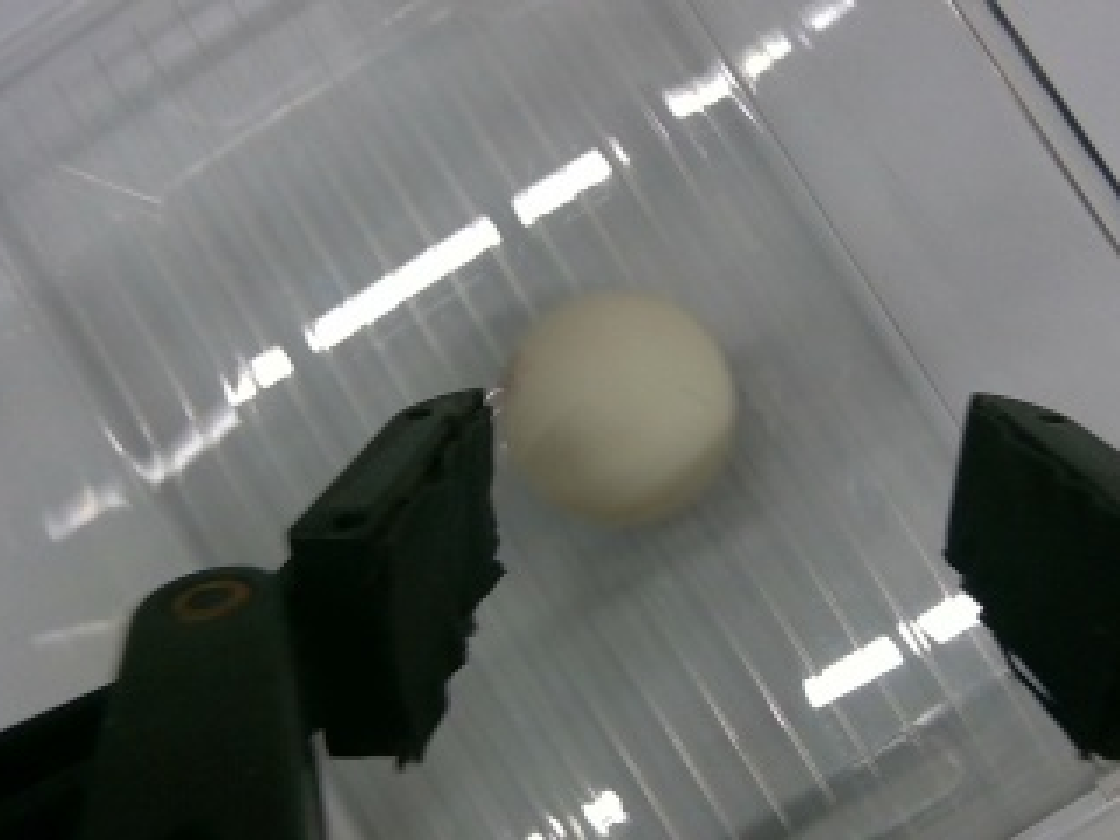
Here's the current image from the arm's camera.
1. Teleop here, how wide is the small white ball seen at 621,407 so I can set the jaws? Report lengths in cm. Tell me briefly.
About 4.3 cm, judging by the image.
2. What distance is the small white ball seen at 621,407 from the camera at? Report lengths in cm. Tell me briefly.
Roughly 13.7 cm from the viewpoint.
